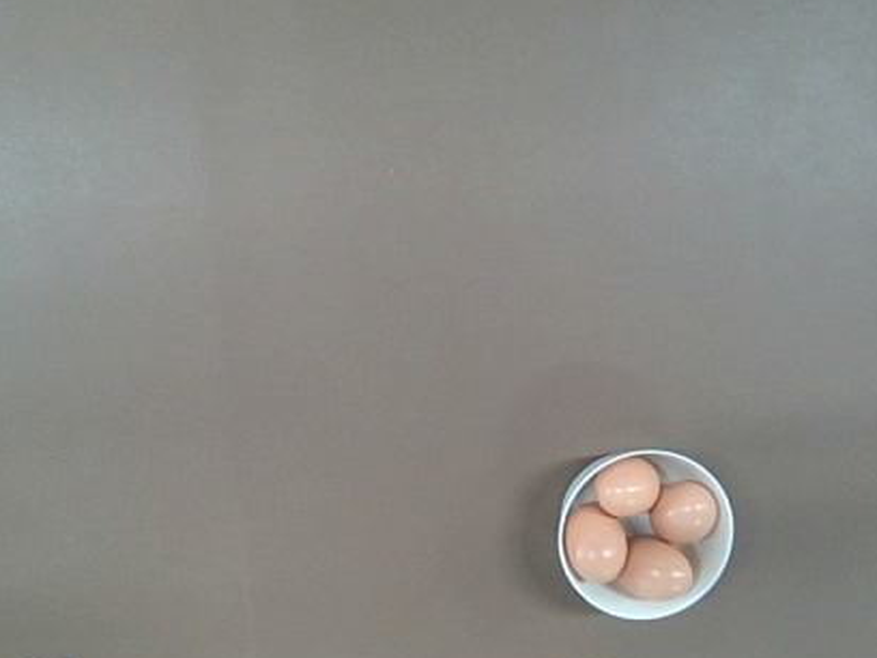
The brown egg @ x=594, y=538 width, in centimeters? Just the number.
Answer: 4.0
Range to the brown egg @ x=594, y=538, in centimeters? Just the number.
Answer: 55.8
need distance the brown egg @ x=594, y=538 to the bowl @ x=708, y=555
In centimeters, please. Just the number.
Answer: 8.5
